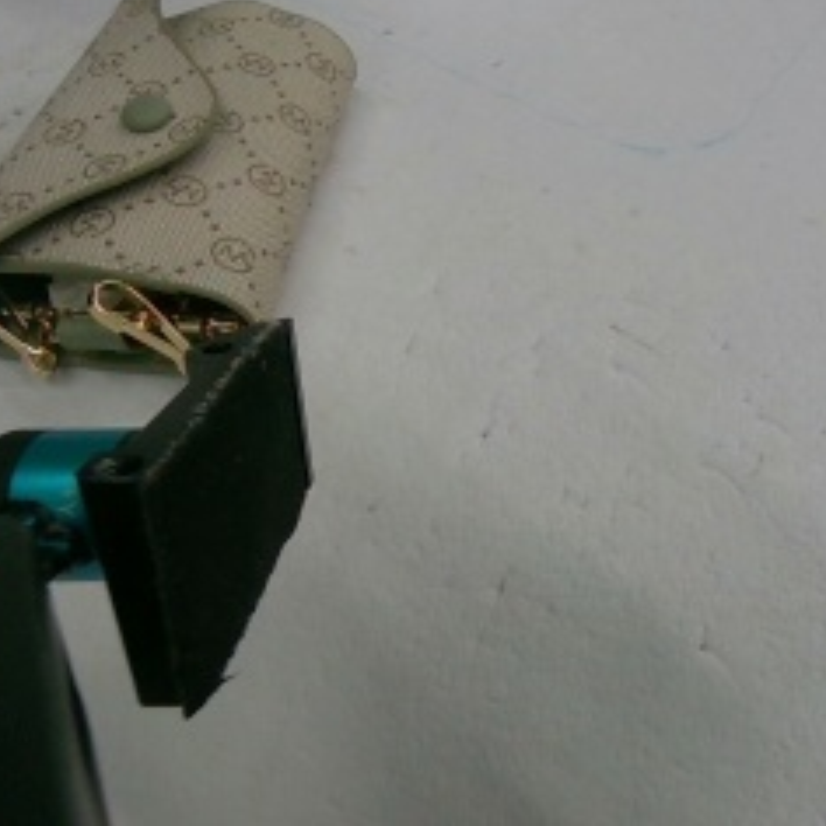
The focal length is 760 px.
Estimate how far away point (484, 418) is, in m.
0.160
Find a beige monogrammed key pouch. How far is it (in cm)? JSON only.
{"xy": [117, 250], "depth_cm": 14.4}
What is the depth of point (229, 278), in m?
0.149
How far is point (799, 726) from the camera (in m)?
0.129
